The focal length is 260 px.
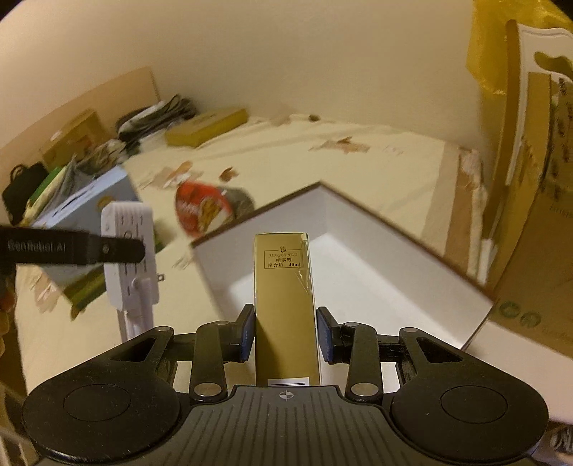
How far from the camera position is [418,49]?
616 millimetres

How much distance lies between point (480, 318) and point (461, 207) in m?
0.35

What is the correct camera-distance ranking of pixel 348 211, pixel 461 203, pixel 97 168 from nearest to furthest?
pixel 348 211 < pixel 461 203 < pixel 97 168

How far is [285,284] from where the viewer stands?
5.52 inches

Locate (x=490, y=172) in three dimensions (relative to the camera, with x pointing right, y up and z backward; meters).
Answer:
(0.698, 0.259, -0.688)

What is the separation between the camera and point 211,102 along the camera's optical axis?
1.35m

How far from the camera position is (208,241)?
397 millimetres

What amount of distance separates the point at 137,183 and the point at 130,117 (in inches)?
33.18

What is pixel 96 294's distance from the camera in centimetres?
49.5

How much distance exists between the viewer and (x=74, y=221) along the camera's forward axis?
407 mm

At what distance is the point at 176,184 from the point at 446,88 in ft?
3.19

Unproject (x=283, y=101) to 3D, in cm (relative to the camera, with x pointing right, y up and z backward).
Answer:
(-0.8, 67.2, -110.5)

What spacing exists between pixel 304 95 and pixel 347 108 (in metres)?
0.21

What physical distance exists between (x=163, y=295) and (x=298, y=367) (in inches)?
16.95

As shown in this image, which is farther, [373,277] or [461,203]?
[461,203]

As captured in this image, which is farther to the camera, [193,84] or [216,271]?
[193,84]

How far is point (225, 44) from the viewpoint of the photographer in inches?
40.63

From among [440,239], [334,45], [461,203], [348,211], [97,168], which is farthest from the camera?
[97,168]

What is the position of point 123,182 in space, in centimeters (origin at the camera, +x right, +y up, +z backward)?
(-32.6, 13.2, -45.9)

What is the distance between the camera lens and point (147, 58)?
4.582 ft

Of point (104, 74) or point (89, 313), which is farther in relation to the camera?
point (104, 74)

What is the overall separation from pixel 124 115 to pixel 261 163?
1345 mm

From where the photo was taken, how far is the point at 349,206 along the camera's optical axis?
1.321 ft
